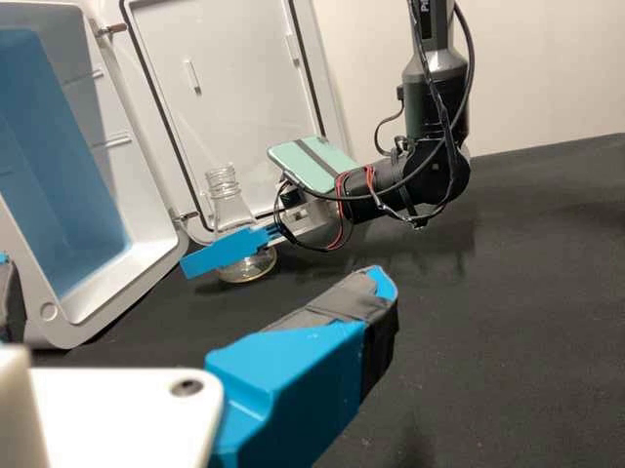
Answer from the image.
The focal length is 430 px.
(1) Camera-to-surface at (69,195) range? Report lengths in cm.
Solution: 65.2 cm.
(2) Need depth of the surface at (523,403) from the camera. Report lengths in cm.
Solution: It's about 27.1 cm away.
(3) How far from the camera would you say the surface at (258,83) is? Report lengths in cm.
Solution: It's about 59.9 cm away.
